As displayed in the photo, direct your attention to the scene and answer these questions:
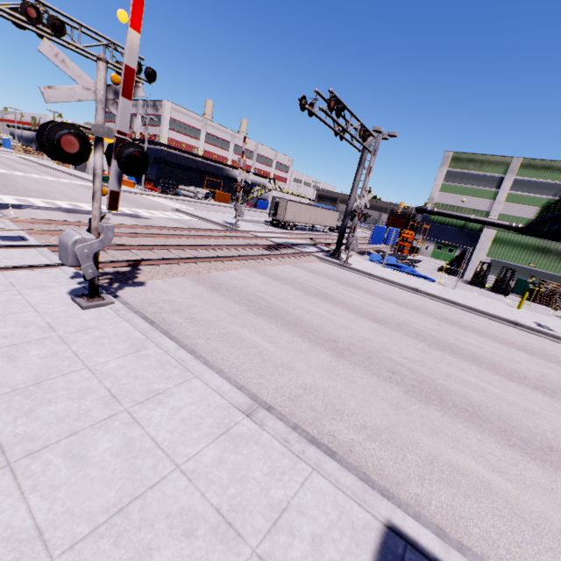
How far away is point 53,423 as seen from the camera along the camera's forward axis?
3621 millimetres

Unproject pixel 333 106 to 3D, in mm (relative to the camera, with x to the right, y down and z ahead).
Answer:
(2514, -8248, 13297)

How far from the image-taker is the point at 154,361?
206 inches

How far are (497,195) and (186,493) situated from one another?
156 feet

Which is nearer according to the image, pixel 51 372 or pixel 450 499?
pixel 450 499

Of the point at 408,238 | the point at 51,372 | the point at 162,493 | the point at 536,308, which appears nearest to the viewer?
the point at 162,493

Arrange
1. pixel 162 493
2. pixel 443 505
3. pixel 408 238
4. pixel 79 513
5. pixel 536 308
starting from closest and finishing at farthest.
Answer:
pixel 79 513 → pixel 162 493 → pixel 443 505 → pixel 536 308 → pixel 408 238

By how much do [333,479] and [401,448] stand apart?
6.14ft

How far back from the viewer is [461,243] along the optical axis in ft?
133

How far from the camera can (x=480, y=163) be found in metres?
38.2

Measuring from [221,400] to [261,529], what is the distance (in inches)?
77.6

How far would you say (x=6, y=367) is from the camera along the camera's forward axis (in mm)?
4328

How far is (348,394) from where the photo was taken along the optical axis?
6.02 m

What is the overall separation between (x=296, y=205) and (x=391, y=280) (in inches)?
892

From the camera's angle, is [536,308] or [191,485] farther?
[536,308]

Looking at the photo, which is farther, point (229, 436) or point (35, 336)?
point (35, 336)

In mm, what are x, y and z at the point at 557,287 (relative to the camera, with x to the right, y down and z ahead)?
(21845, 589, 22156)

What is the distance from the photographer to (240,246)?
1761cm

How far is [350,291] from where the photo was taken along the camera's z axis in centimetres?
1419

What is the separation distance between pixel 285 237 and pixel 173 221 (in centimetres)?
969

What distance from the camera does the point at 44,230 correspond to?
11.4m

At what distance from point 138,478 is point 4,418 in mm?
1960

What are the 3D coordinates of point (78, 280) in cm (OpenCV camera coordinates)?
(-562, -1, 780)
